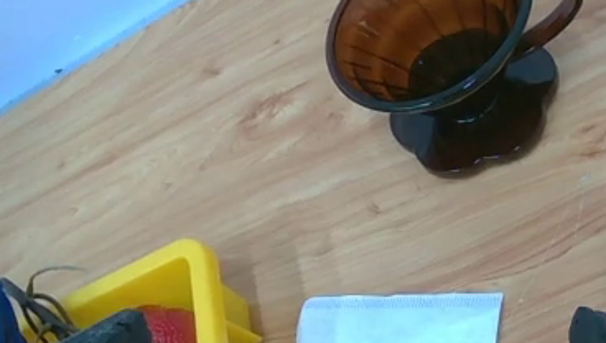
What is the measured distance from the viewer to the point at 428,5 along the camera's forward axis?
0.388 m

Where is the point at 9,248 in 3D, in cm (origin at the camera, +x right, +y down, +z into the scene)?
(-22.9, 6.1, 57.1)

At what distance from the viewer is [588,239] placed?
1.099 ft

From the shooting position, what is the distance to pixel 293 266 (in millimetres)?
420

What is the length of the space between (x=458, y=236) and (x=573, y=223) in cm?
6.0

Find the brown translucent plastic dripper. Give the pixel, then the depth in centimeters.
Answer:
[445, 14], 38.9 centimeters

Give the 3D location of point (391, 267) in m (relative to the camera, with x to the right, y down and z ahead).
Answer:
(0.049, 0.053, 0.385)

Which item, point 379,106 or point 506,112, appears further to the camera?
point 506,112

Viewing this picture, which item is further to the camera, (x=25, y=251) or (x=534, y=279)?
(x=25, y=251)

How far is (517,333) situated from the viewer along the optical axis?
33.1cm

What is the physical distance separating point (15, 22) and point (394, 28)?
0.374 metres

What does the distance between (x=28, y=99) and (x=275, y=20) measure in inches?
10.22

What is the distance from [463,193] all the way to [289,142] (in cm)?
13.2

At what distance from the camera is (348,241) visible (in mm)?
408

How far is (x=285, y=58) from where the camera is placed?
1.664 ft

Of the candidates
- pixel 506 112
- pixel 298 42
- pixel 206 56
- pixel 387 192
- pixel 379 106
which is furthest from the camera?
pixel 206 56

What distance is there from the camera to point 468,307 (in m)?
0.349

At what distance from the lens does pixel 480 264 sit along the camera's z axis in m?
0.358
